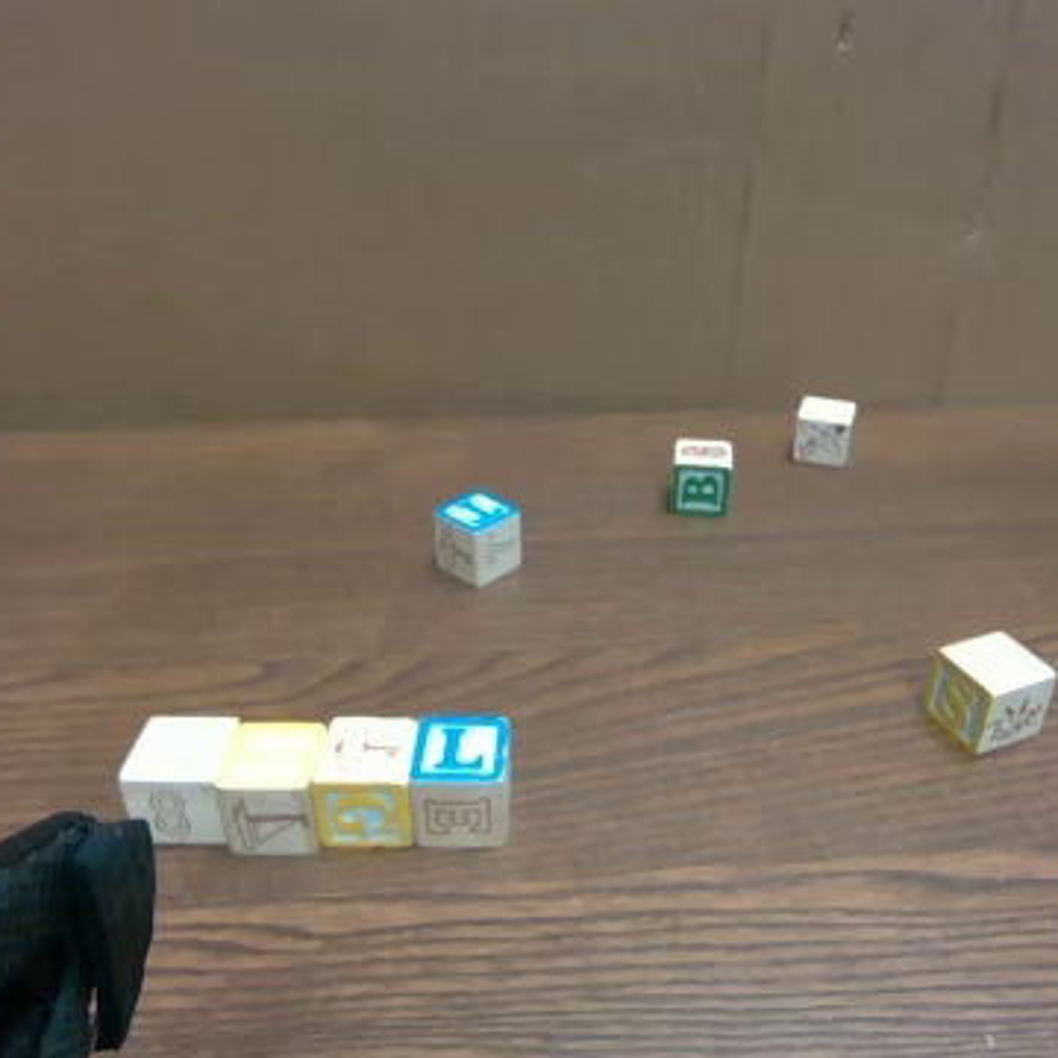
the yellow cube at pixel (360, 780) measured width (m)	0.030
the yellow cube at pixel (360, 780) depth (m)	0.294
